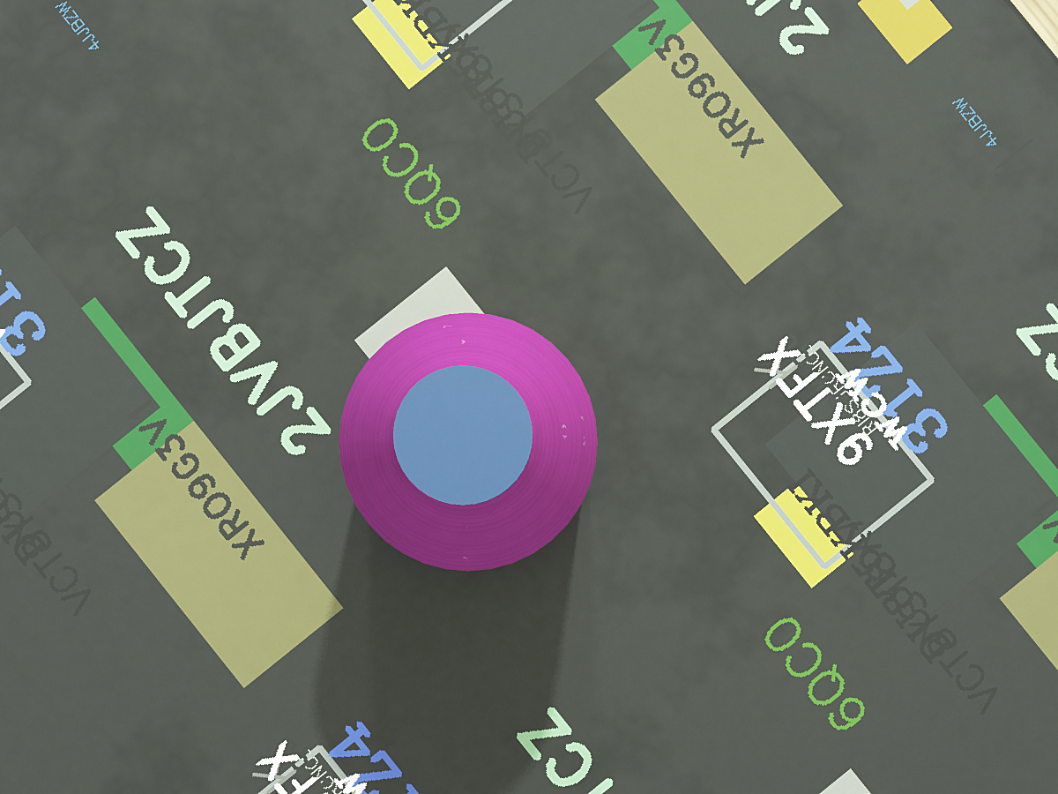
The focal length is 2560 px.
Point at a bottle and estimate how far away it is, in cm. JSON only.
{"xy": [468, 441], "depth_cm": 55.0}
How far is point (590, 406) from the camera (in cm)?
59.8
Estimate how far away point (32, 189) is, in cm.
71.0
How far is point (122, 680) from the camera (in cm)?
70.4
